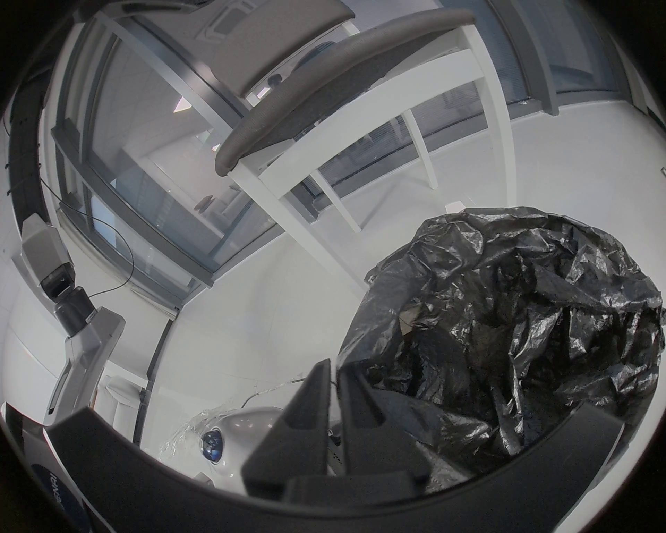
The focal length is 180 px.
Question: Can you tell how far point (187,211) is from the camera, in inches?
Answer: Roughly 45.2 inches.

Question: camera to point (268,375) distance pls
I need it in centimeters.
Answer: Close to 52.8 centimeters.

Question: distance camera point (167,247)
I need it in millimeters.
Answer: Approximately 1384 millimeters.

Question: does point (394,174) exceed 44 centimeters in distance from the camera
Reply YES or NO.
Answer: YES

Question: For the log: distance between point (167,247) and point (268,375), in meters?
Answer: Around 1.741 meters, point to point.

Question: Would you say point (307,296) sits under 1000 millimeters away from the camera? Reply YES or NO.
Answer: YES

